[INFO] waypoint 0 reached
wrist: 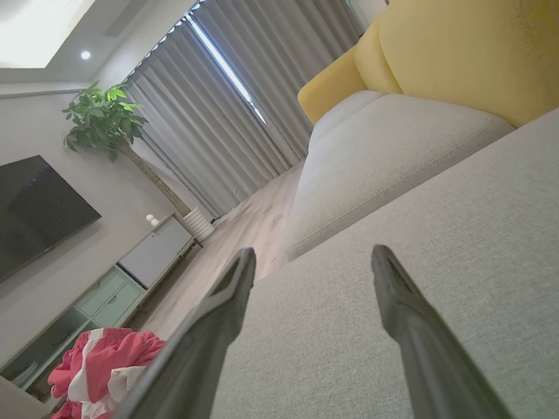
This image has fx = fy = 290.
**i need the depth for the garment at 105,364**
0.39 meters

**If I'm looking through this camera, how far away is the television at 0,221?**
2.12 meters

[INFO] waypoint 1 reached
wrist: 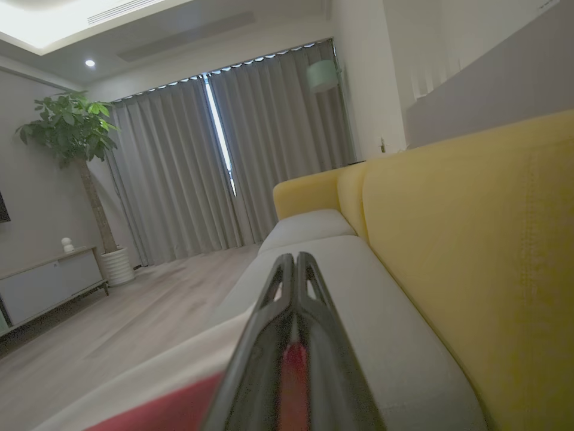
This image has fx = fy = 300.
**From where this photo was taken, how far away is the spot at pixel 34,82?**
2.93 meters

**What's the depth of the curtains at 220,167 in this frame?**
3.63 meters

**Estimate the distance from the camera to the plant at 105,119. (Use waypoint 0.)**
3.10 meters

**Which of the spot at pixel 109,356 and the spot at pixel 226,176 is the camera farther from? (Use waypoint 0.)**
The spot at pixel 226,176

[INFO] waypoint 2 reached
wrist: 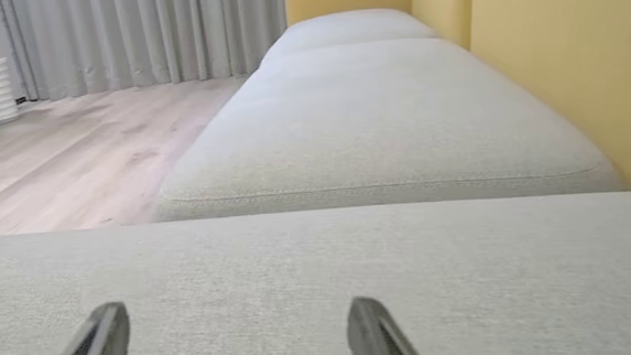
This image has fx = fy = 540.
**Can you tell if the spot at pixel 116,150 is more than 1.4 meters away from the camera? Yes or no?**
Yes

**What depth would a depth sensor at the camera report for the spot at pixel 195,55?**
3.76 meters

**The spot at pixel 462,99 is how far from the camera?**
0.84 meters

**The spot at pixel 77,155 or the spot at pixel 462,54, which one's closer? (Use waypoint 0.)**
The spot at pixel 462,54

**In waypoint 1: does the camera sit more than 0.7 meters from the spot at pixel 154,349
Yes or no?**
Yes

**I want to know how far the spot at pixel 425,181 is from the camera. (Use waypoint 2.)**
0.63 meters

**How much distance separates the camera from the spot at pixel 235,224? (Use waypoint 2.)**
0.45 meters

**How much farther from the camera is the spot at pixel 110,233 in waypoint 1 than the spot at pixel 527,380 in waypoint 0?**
2.98 meters

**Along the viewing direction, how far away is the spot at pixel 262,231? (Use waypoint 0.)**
2.24 meters

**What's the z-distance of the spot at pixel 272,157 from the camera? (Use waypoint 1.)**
3.56 meters

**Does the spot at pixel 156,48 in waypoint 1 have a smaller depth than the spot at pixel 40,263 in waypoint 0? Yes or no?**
No

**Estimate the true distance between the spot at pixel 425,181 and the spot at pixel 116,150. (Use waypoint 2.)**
1.87 meters

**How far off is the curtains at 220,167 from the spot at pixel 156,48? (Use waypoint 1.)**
1.37 meters

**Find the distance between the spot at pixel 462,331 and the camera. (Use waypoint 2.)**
0.28 meters

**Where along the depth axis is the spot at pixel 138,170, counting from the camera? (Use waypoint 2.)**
1.96 meters

